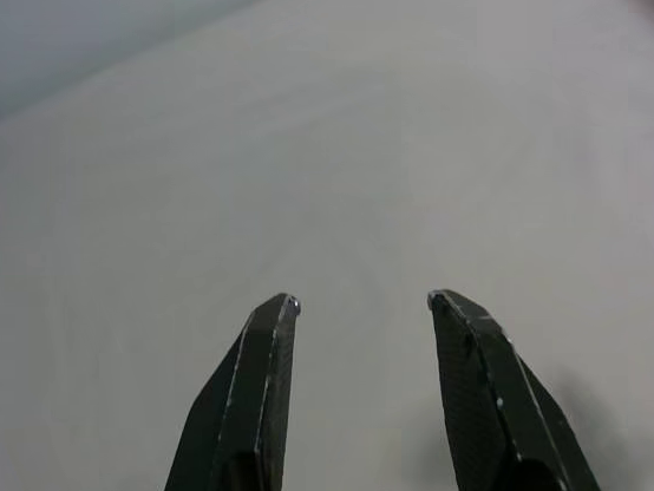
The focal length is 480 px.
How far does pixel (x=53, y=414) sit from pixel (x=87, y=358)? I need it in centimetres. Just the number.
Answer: 5.4
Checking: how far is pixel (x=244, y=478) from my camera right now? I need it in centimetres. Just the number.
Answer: 6.8
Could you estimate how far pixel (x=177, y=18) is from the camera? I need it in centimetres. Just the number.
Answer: 84.6
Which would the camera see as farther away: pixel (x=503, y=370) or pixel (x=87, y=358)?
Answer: pixel (x=87, y=358)
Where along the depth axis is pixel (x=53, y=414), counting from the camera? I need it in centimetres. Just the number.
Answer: 41.2
